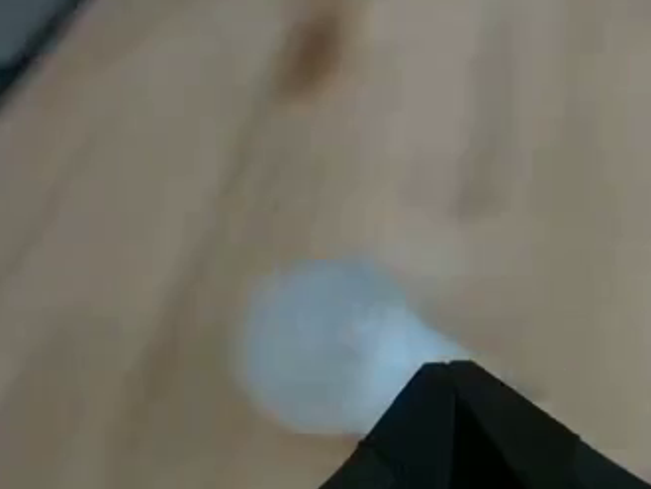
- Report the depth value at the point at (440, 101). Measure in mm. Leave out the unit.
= 314
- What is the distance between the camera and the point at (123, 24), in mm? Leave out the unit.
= 423
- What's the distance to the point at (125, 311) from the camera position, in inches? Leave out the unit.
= 10.8
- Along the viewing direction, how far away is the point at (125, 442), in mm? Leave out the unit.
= 234
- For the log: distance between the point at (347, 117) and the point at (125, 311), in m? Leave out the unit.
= 0.138
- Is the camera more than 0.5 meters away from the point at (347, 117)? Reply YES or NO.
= NO.
